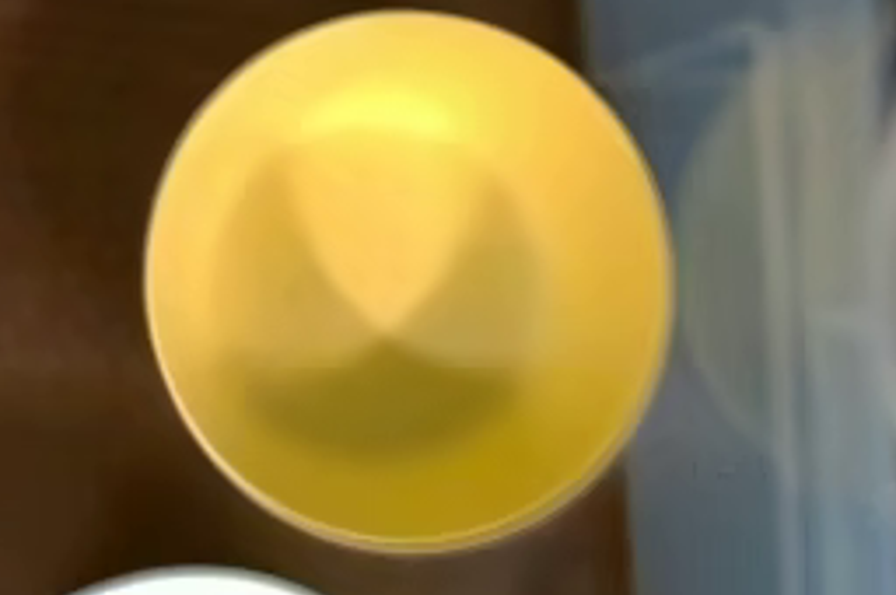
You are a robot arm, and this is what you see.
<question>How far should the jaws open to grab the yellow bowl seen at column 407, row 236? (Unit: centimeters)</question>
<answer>12.0 cm</answer>
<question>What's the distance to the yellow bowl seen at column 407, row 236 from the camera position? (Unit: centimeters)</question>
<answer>30.1 cm</answer>
